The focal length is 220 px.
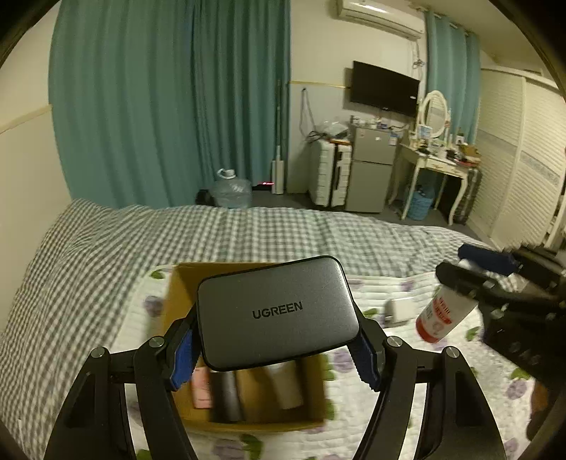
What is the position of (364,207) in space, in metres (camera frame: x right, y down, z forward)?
(0.837, -0.320, 1.885)

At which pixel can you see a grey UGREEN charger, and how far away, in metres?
[276,311], 0.084 metres

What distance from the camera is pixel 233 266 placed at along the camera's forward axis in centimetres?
30.0

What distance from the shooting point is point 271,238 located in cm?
47.8

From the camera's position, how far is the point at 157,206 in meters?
1.343

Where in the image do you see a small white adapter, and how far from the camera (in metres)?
(400, 310), 0.348 metres

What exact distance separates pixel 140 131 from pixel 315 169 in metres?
1.395

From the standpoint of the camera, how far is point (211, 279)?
0.090m

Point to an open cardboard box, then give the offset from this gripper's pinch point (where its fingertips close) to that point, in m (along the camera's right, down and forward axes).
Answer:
(177, 304), offset (-0.136, 0.053, 0.147)

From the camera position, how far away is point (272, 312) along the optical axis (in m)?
0.084

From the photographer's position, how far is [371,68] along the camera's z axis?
1333 mm

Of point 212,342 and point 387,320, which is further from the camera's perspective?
point 387,320

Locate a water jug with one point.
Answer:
(232, 189)

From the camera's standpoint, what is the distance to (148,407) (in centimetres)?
4.2

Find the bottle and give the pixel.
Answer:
[444,311]

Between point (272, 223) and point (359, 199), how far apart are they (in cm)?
156.4

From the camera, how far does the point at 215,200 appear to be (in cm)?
160.7

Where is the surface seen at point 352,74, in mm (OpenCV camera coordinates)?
(694, -1487, 1414)

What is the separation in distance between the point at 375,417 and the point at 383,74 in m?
2.270

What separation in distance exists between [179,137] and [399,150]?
6.707 feet

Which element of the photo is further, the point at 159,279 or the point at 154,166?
the point at 154,166

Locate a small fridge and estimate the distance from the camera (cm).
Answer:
[371,170], 165.9 cm

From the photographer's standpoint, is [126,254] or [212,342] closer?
[212,342]
